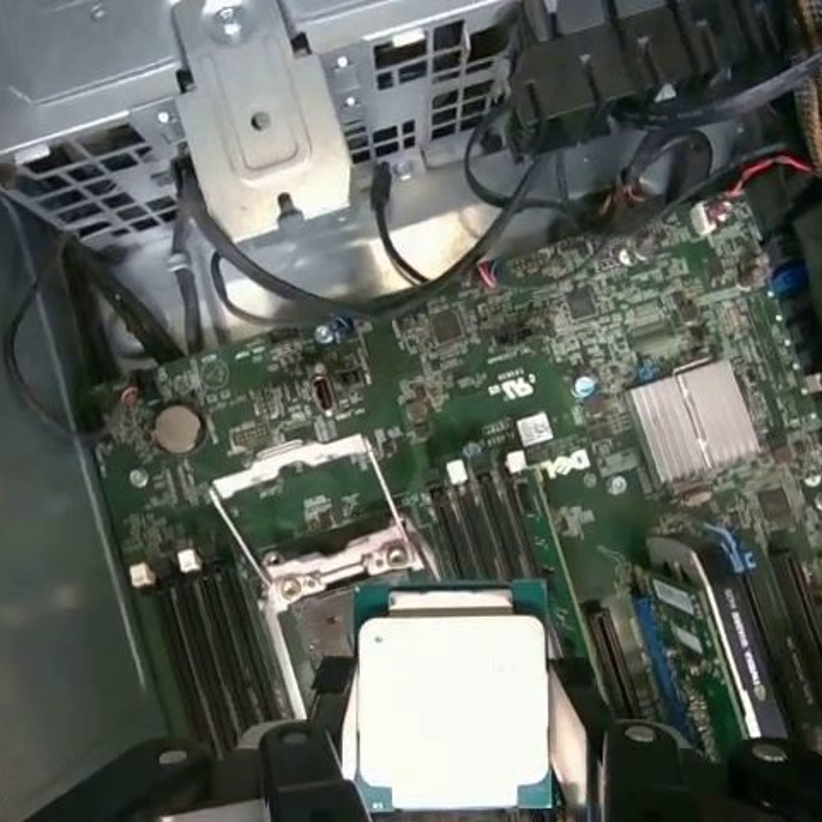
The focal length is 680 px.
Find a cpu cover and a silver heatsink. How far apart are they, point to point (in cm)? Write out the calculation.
Cpu cover: at (341, 555), depth ≈ 28.0 cm
Silver heatsink: at (692, 425), depth ≈ 27.8 cm
Gap in the image plane ≈ 15.4 cm
Depth gap = 28.0 - 27.8 = 0.2 cm
Total distance = √(gap in the image plane² + depth gap²) = √(15.4² + 0.2²) = 15.4 cm
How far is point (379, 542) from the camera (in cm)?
28.0
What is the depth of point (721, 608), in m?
0.215
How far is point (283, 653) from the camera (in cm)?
28.4
